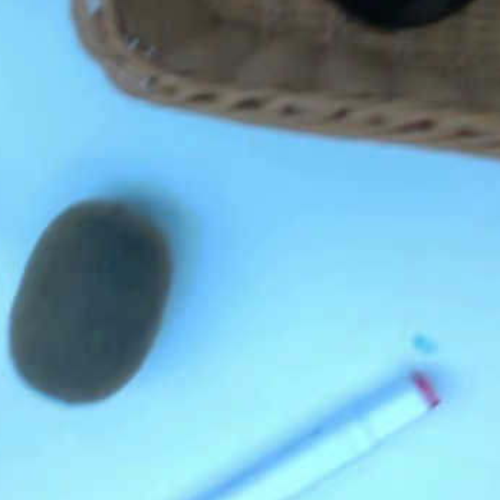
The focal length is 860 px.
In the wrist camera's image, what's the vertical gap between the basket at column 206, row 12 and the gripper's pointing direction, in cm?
It's 1.0 cm up.
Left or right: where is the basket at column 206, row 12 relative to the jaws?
Right.
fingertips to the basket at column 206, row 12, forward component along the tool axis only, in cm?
Around 23.0 cm forward.
